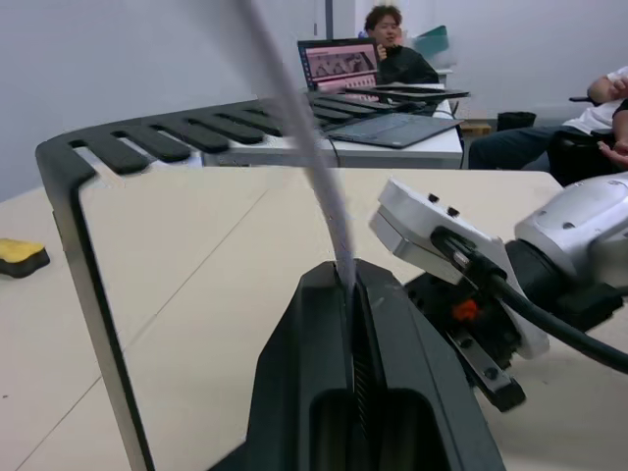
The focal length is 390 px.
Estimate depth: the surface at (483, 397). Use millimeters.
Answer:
222
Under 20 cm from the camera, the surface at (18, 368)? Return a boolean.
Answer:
false
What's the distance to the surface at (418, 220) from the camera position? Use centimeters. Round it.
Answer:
16
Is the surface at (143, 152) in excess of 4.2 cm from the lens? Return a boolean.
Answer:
true
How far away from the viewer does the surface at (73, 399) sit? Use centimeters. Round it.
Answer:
25
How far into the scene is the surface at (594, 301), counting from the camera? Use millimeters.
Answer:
182
